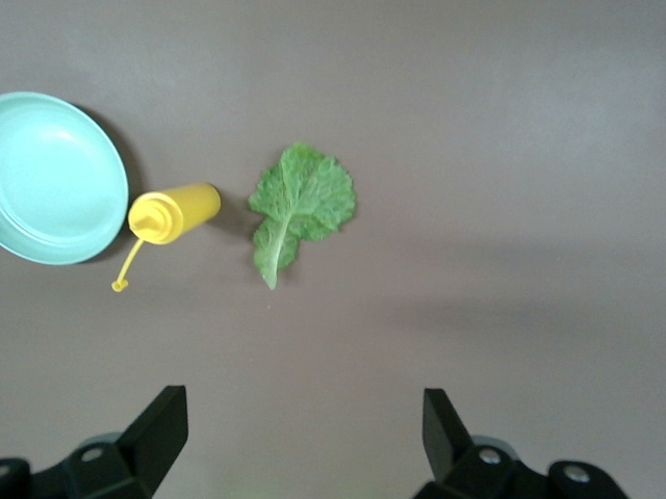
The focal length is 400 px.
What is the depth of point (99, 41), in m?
0.453
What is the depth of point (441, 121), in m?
0.472
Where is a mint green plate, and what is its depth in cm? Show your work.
Pixel: (63, 179)
Edges: (63, 102), (63, 264)
Size in pixels = 264 - 102 = 162 px
Physical size ≈ 19.2 cm
Distance = focal length · physical size / size in pixels = 400 · 19.2 / 162 = 47.4 cm
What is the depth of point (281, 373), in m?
0.558
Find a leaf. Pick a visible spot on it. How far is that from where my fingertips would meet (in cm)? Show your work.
Where the fingertips would meet: at (309, 397), depth ≈ 16.4 cm
Leaf: at (306, 197), depth ≈ 47.9 cm
Forward = object depth - fingertip depth = 47.9 - 16.4 = 31.5 cm
Right of the fingertips ≈ -2.4 cm
Down from the fingertips ≈ -12.4 cm
Straight-line distance = √(forward² + right² + down²) = √(31.5² + (-2.4)² + (-12.4)²) = 33.9 cm
